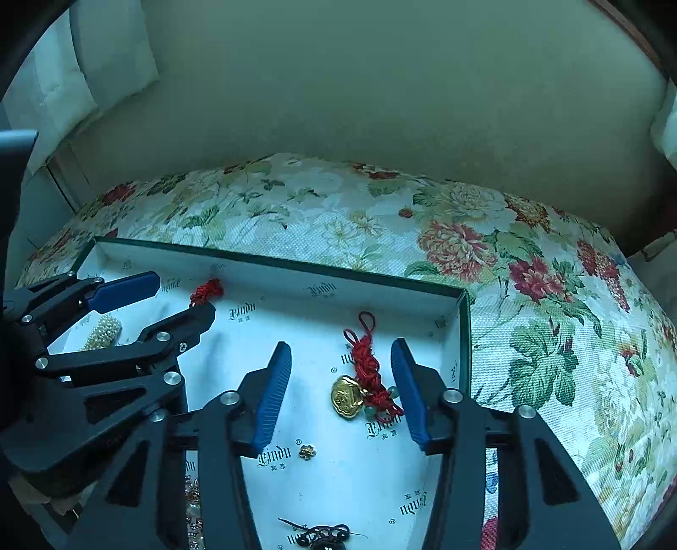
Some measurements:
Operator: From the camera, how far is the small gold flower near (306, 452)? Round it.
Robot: Estimated at 0.11 meters.
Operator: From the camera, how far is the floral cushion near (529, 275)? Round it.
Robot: Estimated at 0.19 meters.
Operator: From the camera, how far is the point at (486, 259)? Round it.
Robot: Estimated at 0.20 meters.
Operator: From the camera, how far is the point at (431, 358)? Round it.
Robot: Estimated at 0.14 meters.
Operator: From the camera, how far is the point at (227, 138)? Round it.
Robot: Estimated at 0.32 meters.
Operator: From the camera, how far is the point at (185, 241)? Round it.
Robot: Estimated at 0.21 meters.
